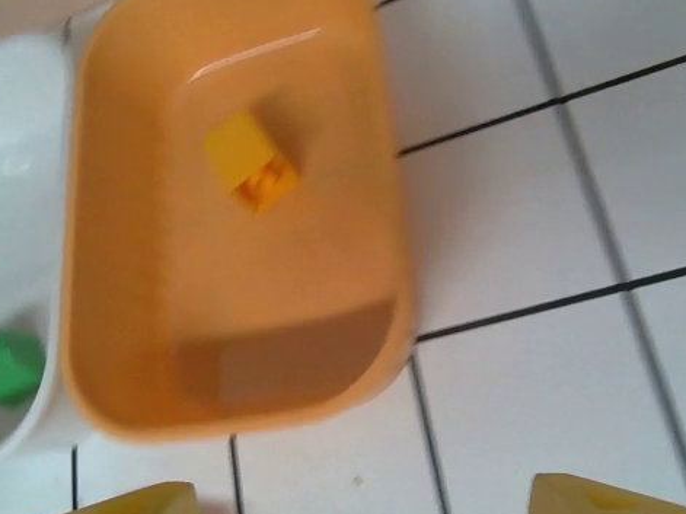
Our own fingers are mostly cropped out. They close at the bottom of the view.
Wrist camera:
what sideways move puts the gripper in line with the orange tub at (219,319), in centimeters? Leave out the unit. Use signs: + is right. -7.3
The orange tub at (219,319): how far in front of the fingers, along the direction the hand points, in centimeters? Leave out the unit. 20.4
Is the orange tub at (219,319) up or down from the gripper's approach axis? down
